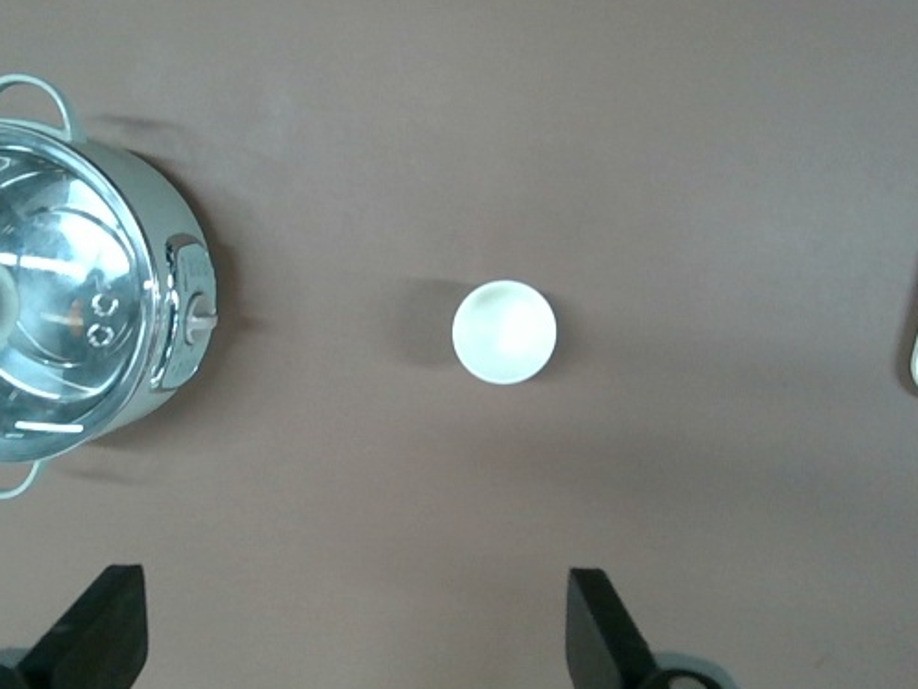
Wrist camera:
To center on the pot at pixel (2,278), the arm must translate left.
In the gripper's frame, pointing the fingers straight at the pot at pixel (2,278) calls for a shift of 25.3 cm to the left and 7.4 cm up.
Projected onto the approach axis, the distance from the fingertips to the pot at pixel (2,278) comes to 31.3 cm.
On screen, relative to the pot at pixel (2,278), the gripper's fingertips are lower.
